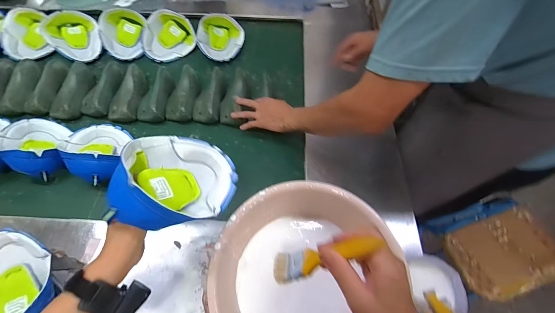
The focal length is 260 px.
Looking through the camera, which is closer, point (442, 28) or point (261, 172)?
point (442, 28)

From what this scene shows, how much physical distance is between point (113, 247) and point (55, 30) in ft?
3.000

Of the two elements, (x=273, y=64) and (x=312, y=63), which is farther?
(x=312, y=63)

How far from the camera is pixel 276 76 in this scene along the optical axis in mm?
867

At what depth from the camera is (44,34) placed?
829mm

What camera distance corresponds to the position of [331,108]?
1.561ft

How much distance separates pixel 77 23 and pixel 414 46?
3.523 feet

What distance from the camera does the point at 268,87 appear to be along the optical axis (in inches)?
29.85

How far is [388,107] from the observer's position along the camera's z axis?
1.286 feet

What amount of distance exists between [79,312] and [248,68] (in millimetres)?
754

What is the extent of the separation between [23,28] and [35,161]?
597 millimetres

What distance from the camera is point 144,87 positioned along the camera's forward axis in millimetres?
799

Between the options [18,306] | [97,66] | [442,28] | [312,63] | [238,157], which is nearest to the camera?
[442,28]

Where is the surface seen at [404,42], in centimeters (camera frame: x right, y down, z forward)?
(16.4, -14.6, 34.1)

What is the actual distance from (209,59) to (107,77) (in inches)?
12.00

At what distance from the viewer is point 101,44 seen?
34.67 inches

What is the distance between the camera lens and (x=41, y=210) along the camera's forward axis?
2.144ft

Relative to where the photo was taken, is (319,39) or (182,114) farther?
(319,39)

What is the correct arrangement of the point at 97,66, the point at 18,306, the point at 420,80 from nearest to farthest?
the point at 420,80, the point at 18,306, the point at 97,66

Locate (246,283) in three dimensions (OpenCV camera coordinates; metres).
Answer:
(-0.059, 0.240, 0.502)

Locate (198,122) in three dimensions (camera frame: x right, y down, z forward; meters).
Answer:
(-0.229, -0.097, 0.763)

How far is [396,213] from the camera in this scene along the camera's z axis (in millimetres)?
599

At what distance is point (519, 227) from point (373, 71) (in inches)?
32.28
